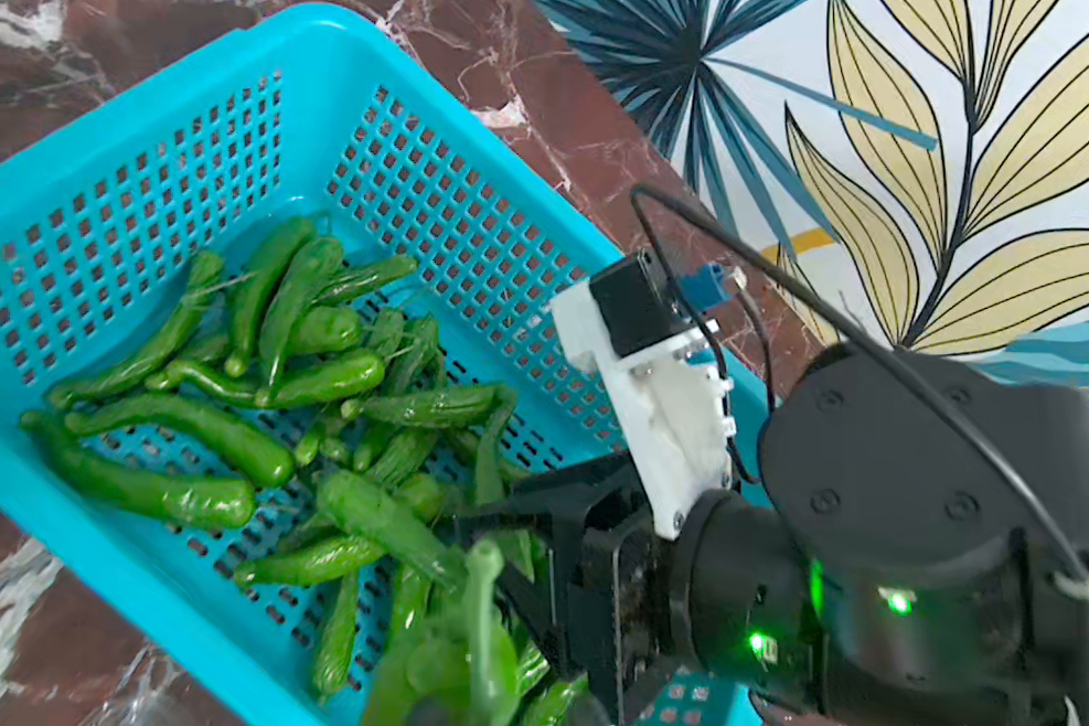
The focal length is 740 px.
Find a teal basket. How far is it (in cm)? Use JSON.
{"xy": [296, 119], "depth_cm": 40.4}
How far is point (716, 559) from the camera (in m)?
0.25
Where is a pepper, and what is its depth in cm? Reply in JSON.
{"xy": [192, 500], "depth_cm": 33.3}
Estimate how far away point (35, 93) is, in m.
0.41
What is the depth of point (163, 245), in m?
0.36
